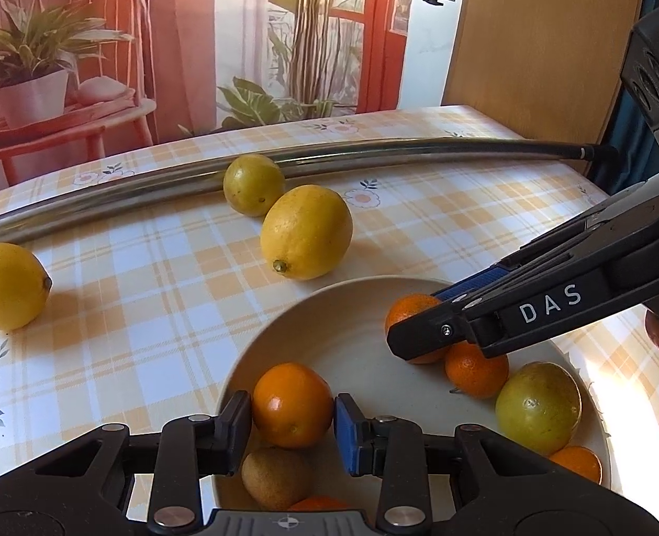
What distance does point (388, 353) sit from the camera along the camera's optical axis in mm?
210

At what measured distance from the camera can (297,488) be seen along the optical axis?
13.3cm

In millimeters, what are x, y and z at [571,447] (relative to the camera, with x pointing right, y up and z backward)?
(121, -82, -151)

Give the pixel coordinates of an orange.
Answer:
(320, 503)

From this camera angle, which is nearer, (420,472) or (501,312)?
(420,472)

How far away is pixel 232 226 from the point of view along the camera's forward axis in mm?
287

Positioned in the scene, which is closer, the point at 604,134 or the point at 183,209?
the point at 183,209

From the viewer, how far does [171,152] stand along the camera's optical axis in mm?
381

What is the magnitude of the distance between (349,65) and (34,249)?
65.8 centimetres

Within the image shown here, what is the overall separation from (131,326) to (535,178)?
1.533 ft

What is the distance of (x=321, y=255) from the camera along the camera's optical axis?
22.8 cm

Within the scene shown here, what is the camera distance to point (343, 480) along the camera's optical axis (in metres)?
0.156

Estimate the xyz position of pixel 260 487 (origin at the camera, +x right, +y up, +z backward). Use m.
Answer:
(-0.025, -0.082, -0.130)

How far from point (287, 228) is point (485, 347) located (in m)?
0.134

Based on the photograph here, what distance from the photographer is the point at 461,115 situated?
1.931ft

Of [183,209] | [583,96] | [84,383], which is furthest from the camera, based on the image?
[583,96]

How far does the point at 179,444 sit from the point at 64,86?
687 millimetres

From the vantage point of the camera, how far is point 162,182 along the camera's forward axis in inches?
11.26
